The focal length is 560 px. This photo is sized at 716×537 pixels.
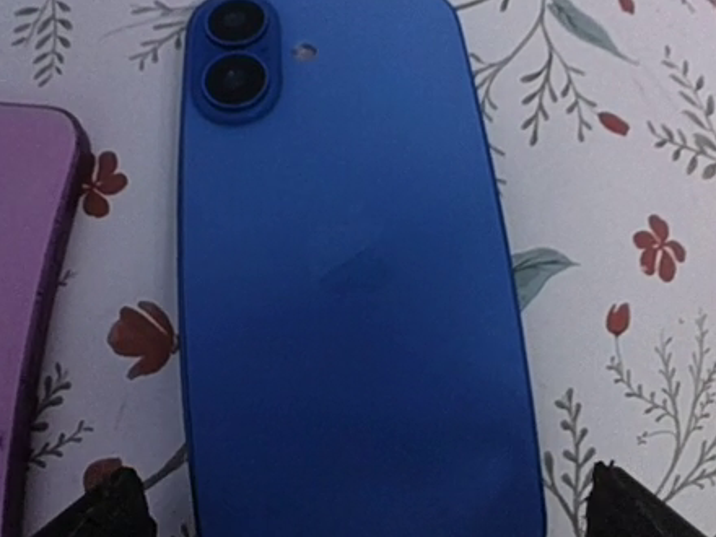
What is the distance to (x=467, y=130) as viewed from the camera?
0.125 metres

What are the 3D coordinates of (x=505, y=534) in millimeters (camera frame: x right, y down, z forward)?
(30, 56, 104)

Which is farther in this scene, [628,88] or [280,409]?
[628,88]

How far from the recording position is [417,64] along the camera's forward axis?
12.9 cm

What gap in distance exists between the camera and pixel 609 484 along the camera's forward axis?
0.087 meters

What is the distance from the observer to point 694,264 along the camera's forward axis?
12.9 cm

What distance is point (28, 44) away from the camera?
130 mm

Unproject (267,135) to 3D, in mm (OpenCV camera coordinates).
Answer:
(-20, -30, 121)

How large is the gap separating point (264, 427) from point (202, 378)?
16 millimetres

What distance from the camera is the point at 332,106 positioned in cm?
12.4

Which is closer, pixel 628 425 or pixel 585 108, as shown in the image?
pixel 628 425

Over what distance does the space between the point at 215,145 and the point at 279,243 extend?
0.027m

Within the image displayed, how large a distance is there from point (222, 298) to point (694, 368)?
0.378 ft

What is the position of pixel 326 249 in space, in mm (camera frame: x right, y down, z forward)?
(-7, -4, 116)

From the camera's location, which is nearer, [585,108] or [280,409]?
[280,409]

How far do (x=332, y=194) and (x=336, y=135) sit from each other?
0.56 inches

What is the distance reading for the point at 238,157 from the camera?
0.119 metres

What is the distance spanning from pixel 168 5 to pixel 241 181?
6.3 cm

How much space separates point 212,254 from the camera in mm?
113

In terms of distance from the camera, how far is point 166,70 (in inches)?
5.13
